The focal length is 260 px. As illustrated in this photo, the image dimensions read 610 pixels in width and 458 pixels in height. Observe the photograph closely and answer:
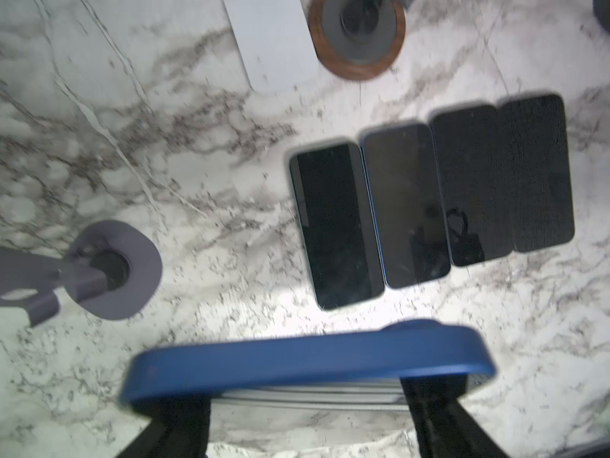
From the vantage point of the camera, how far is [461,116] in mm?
252

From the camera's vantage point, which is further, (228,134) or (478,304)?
(478,304)

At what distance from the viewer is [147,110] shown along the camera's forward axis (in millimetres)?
237

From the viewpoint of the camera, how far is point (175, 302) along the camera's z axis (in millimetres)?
244

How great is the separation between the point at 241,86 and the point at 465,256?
269 millimetres

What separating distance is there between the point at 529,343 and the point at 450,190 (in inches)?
7.27

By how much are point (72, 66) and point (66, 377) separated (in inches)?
10.31

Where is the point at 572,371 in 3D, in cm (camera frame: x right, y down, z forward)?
(30.2, 15.0, 27.9)

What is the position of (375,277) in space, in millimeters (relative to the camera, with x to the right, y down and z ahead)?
(70, 45, 252)

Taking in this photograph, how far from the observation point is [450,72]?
0.259 metres

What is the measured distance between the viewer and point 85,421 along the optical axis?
9.49 inches

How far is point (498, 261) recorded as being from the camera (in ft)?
0.883

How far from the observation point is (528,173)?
26.0 centimetres

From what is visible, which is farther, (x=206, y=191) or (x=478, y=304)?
(x=478, y=304)

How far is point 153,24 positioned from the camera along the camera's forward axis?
236 mm

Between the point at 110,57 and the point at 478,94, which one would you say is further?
the point at 478,94

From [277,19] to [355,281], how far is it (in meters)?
0.239
